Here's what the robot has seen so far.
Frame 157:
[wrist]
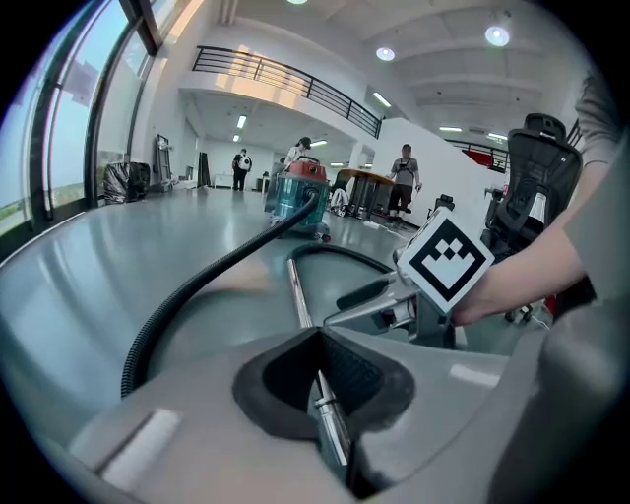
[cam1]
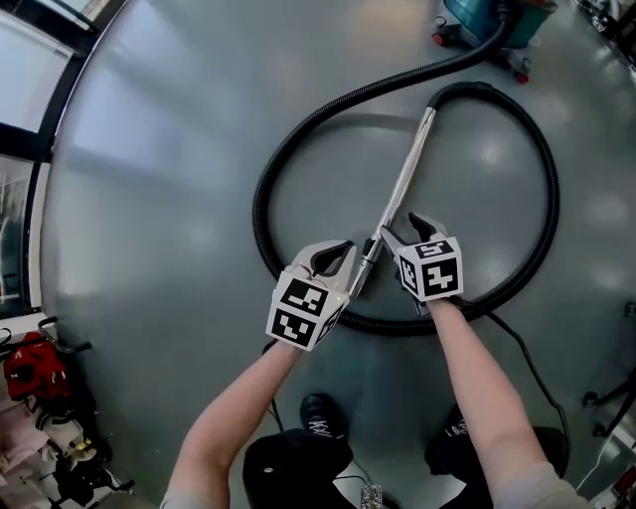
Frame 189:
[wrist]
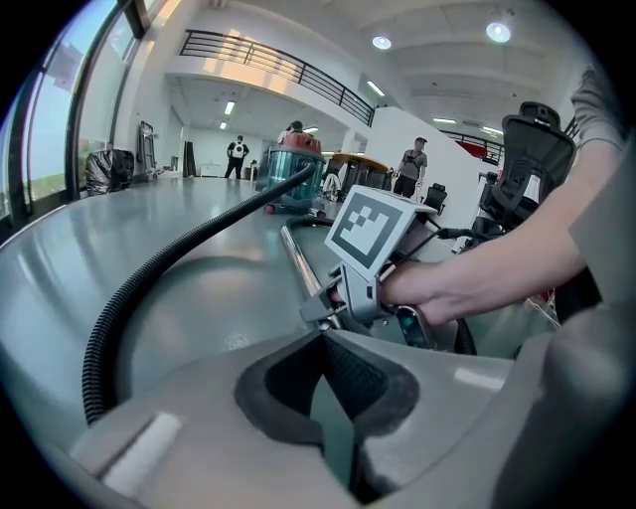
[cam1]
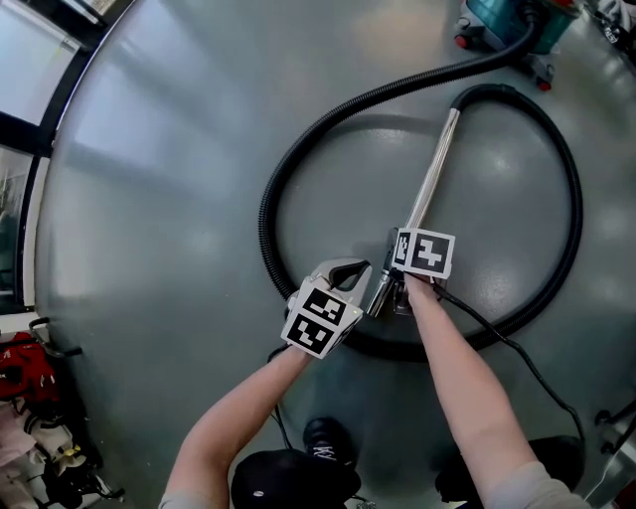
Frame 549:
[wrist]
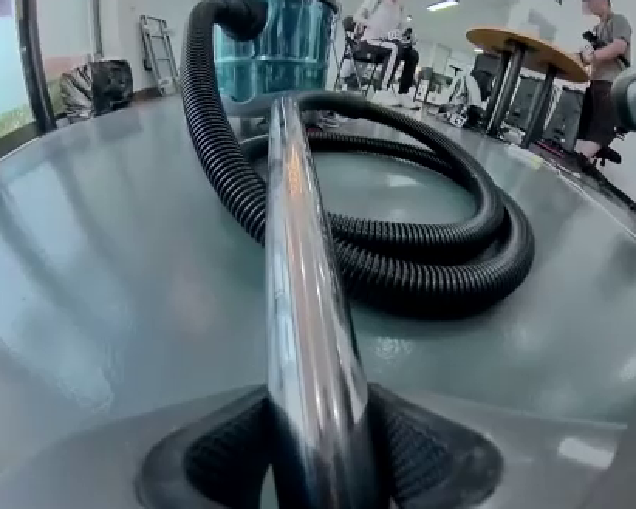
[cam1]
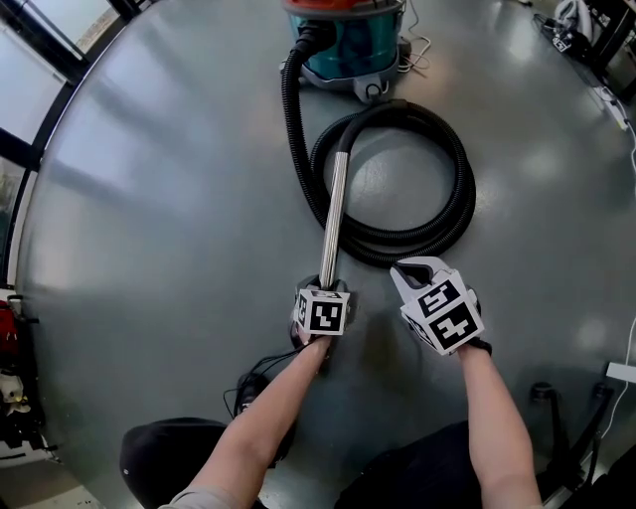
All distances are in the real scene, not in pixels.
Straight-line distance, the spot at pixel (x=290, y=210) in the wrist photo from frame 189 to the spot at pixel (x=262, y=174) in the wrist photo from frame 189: 0.40 metres.
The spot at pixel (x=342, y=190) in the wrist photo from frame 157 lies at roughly 2.41 metres from the camera.
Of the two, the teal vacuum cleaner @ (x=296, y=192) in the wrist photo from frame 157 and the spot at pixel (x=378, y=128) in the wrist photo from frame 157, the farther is the spot at pixel (x=378, y=128) in the wrist photo from frame 157.
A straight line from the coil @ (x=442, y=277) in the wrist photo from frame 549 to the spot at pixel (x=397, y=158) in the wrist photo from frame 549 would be 0.37 metres long.
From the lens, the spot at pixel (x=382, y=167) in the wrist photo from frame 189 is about 2.14 metres away.
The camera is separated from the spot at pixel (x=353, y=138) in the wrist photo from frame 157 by 4.19 metres.
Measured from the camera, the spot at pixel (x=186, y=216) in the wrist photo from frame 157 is 0.89 metres away.
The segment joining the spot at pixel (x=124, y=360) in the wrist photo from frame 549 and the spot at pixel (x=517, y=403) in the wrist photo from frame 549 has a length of 0.30 metres.
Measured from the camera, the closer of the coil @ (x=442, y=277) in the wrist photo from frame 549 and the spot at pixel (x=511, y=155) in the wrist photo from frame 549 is the coil @ (x=442, y=277) in the wrist photo from frame 549.
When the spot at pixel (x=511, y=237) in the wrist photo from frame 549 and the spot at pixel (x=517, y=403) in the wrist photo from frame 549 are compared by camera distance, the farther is the spot at pixel (x=511, y=237) in the wrist photo from frame 549.
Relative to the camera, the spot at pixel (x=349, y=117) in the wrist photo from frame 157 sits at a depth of 3.92 metres.
